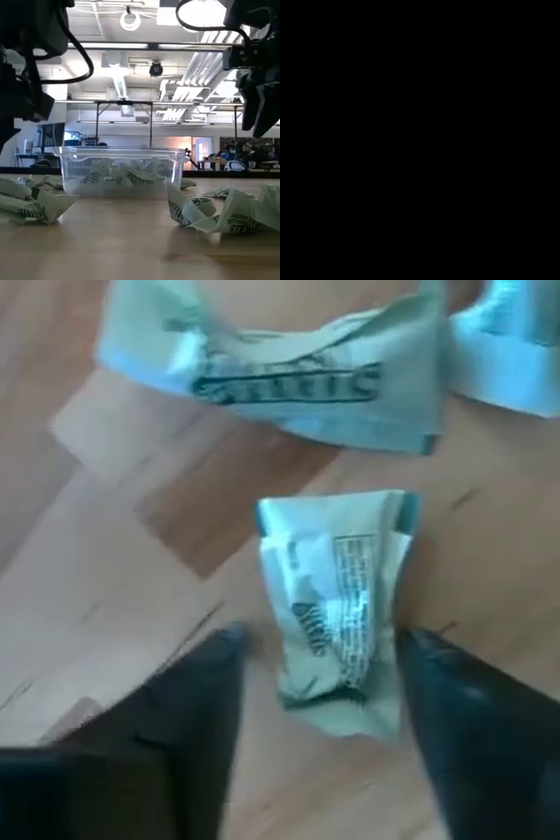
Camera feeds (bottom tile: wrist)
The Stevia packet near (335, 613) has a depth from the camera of 9 centimeters.
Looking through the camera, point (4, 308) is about 9 centimeters away.
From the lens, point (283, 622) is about 10 centimeters away.
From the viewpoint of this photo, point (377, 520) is 9 centimeters away.
